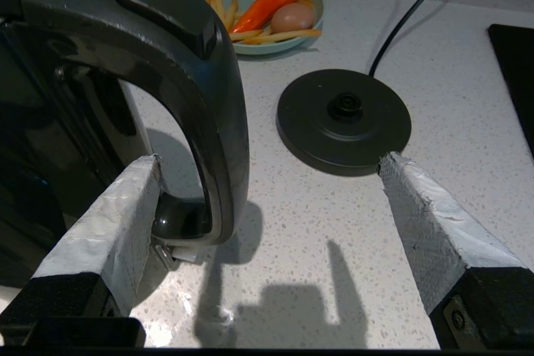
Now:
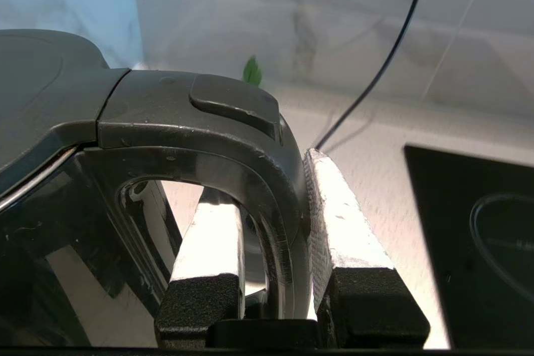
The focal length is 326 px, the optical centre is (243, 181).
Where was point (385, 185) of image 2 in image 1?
[470, 71]
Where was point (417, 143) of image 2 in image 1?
[505, 23]
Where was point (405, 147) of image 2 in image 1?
[491, 28]
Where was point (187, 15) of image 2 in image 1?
out of view
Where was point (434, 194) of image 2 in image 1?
[529, 79]
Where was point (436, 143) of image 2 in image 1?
[528, 22]
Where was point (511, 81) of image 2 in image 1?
out of view
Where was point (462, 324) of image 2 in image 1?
out of view
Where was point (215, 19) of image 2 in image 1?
out of view
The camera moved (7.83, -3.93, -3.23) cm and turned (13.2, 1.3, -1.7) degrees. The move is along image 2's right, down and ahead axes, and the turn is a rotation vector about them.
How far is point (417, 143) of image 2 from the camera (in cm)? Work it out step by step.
In image 1: (505, 23)
Lens distortion: small
With the camera's turn undone = (505, 23) rotated by (-13.2, -1.3, 1.7) degrees = (477, 116)
Parallax in x = 477 − 417 = 60 px
Pixels from centre = 477 − 243 = 234 px
Depth = (focal length × move right − pixels from centre × move ahead) ÷ parallax = (326 × 7.83 − 234 × (-3.23)) ÷ 60 = (2552.58 − (-755.82)) ÷ 60 = 3308.4 ÷ 60 = 55.1 cm
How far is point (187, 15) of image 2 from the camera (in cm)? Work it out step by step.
In image 1: out of view, so can't triangulate
Depth ≈ 53.8 cm
